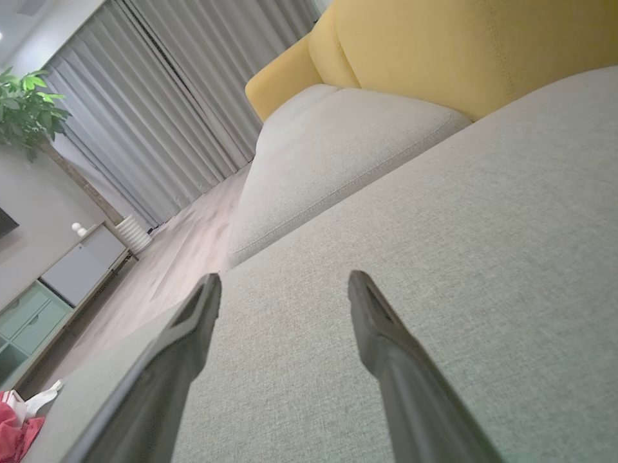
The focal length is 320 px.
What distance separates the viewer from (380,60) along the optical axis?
1.027 metres

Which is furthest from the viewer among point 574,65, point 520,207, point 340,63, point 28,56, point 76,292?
point 28,56

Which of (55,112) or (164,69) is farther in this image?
(164,69)

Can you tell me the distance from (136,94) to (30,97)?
3.328ft

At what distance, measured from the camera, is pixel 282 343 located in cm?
26.7

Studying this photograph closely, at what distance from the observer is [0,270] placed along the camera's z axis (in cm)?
209.4

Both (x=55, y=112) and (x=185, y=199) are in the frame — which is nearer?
(x=55, y=112)

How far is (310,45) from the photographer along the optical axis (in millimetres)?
2410

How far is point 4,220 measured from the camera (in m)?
2.233

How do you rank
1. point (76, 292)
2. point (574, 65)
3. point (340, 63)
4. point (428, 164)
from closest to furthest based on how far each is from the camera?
point (428, 164) → point (574, 65) → point (340, 63) → point (76, 292)

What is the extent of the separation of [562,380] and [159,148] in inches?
160.95

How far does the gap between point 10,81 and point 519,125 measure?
12.514 feet

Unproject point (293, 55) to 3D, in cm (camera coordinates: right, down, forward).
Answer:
(-12.9, -137.2, 257.7)

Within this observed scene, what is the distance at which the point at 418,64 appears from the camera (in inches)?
29.85

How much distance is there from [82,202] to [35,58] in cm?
155.3

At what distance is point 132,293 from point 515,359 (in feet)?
8.166

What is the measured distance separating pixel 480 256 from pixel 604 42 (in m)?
0.506

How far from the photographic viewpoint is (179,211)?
3.955m

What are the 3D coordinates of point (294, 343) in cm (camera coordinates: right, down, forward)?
(-1.2, 9.4, 25.9)

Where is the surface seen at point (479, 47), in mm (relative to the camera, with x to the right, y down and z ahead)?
(267, -289, 537)

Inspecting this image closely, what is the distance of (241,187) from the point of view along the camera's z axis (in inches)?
113.42

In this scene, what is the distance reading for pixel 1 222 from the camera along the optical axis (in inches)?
86.66

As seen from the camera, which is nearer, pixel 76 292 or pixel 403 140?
pixel 403 140
